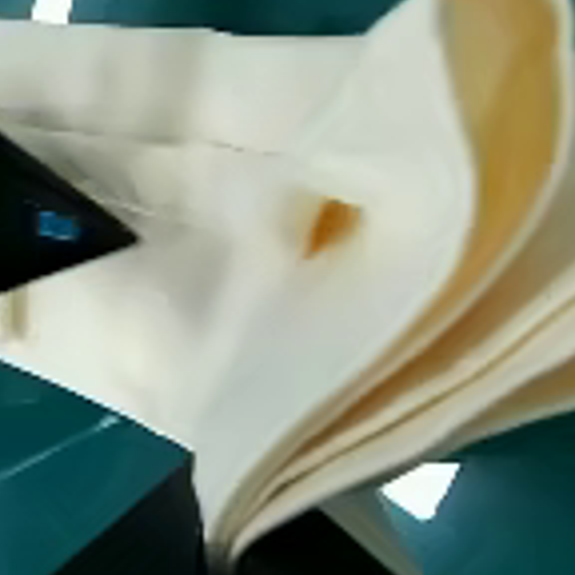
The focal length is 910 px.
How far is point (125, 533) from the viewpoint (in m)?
0.126

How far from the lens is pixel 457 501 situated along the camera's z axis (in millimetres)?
366

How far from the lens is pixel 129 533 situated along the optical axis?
126 millimetres

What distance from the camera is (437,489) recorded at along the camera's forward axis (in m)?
0.369
